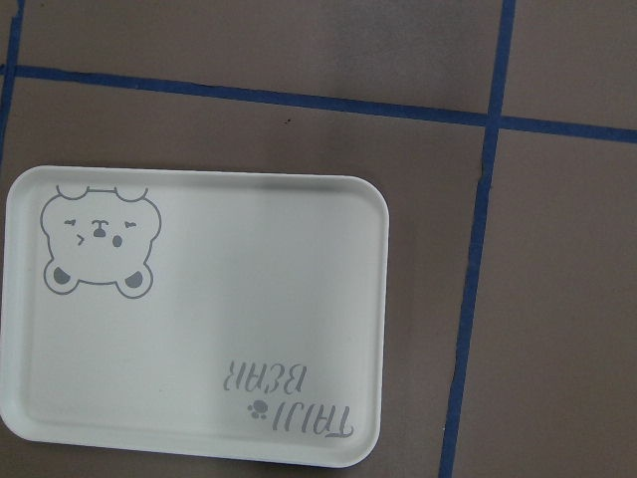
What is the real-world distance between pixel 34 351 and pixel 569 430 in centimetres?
43.1

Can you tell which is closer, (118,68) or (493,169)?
(493,169)

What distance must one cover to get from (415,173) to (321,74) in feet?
0.358

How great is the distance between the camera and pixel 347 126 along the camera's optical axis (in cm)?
36.6

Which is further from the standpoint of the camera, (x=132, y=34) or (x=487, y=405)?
(x=132, y=34)

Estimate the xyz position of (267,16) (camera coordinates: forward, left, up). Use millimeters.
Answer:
(372, 42, 179)

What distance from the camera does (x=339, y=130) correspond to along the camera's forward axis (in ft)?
1.202

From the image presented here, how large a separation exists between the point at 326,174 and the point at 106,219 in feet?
0.607

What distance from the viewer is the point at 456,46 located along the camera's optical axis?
0.361 m

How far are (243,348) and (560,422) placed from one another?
0.252 meters

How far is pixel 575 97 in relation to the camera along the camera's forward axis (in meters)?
0.354

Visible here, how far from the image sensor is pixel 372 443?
0.354 m

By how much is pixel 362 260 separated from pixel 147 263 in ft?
0.573

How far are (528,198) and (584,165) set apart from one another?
0.162 ft

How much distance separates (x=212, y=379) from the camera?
0.369 metres

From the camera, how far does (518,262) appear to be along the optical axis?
1.164 ft

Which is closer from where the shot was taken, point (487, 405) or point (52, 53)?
point (487, 405)

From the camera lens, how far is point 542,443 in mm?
352

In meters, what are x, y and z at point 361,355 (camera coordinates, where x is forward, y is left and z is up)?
(0.361, -0.033, -0.092)

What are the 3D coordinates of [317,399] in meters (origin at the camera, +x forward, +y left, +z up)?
(0.363, 0.002, -0.128)

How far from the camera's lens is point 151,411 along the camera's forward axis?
37.2cm
